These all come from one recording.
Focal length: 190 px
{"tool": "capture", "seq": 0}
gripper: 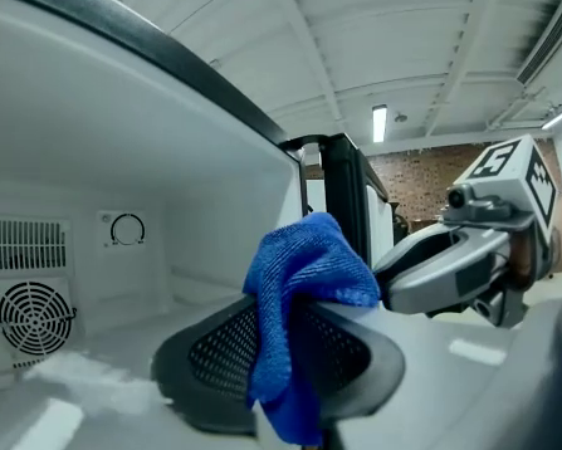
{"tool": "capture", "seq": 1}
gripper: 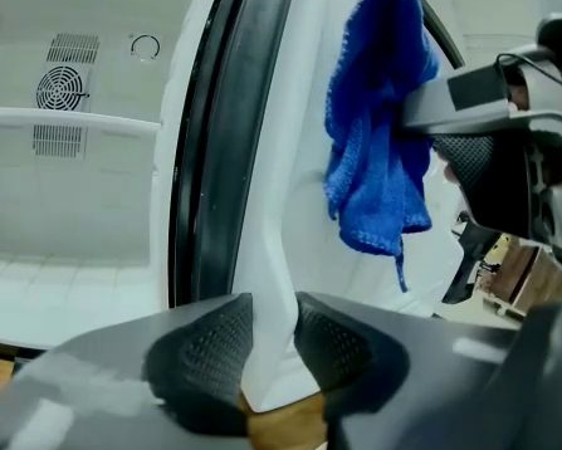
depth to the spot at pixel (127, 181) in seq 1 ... 25 cm
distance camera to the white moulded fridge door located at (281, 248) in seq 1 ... 10 cm
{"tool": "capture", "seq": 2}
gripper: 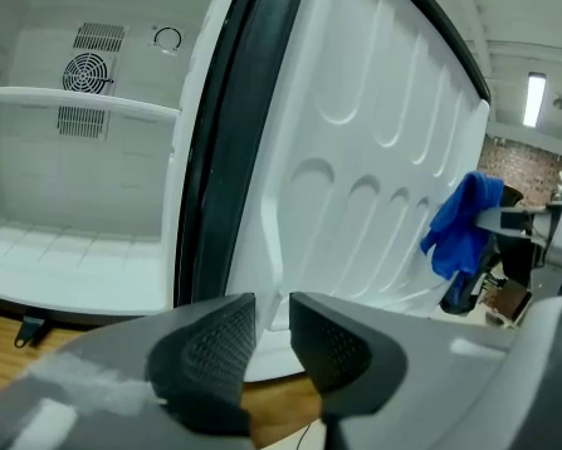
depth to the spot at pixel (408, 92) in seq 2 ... 14 cm
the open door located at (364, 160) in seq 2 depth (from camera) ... 15 cm
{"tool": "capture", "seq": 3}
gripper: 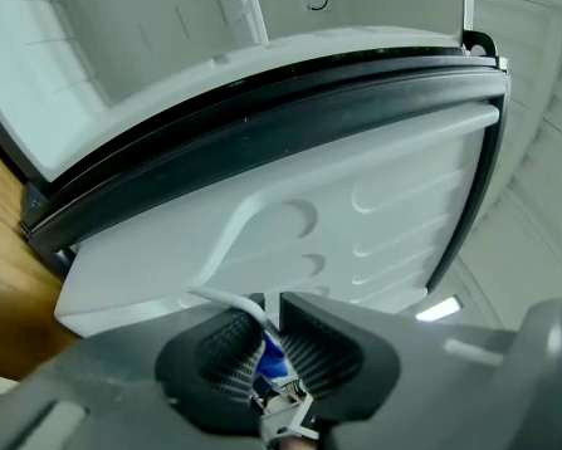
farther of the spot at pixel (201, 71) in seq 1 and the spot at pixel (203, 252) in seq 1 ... the spot at pixel (203, 252) in seq 1
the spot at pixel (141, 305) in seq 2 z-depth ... 18 cm
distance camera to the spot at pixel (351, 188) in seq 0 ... 16 cm
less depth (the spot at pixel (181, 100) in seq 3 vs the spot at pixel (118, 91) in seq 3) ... the spot at pixel (181, 100) in seq 3
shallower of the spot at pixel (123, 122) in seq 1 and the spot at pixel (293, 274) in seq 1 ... the spot at pixel (293, 274) in seq 1
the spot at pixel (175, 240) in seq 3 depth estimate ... 9 cm
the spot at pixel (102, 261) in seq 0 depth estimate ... 17 cm
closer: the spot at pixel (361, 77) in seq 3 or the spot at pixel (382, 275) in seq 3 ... the spot at pixel (361, 77) in seq 3
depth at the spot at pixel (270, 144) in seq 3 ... 9 cm
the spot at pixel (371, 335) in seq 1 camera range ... 7 cm
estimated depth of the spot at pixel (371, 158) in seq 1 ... 10 cm
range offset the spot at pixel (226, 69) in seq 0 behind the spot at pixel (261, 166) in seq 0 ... 153 cm
